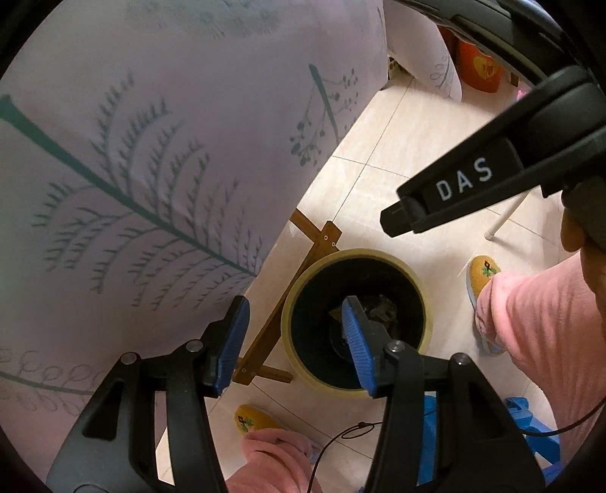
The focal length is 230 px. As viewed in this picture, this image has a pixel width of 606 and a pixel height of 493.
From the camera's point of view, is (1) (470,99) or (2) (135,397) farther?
(1) (470,99)

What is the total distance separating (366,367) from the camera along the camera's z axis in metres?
0.075

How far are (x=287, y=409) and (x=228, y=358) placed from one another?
68.2cm

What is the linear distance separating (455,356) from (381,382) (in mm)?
33

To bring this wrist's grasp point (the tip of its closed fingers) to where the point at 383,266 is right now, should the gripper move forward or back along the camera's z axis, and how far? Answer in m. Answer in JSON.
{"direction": "forward", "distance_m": 0.325}

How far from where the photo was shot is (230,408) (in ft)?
2.012

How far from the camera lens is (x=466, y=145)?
0.228ft

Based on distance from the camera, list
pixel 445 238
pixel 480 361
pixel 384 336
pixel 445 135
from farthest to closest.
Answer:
1. pixel 445 135
2. pixel 445 238
3. pixel 480 361
4. pixel 384 336

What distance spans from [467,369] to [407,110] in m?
1.183

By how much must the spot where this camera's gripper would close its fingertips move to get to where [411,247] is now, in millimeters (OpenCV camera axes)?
(355, -11, 541)

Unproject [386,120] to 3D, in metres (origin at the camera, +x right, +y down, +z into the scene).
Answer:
(0.408, -0.556, 0.921)

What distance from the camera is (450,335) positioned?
52.1 centimetres

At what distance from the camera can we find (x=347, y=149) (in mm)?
913

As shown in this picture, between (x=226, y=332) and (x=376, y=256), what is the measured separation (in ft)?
1.305

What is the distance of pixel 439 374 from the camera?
0.064 meters

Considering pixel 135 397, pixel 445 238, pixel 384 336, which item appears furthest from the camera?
pixel 445 238

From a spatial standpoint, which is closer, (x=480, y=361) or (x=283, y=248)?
(x=480, y=361)

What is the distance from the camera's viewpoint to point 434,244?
0.649 meters

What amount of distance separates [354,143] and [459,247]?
1.958ft

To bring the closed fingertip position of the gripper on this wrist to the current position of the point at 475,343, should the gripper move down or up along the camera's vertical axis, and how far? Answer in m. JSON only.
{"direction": "down", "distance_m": 0.268}

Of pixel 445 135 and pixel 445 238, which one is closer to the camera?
pixel 445 238

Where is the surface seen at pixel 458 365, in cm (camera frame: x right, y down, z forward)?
(6.1, 4.7, 6.3)

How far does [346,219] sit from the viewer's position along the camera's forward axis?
78.2 cm

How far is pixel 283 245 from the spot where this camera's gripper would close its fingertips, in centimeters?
68.2

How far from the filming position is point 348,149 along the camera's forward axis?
0.911 metres

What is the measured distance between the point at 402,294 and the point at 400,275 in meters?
0.067

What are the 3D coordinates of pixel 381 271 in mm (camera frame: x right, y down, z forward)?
(179, 68, 477)
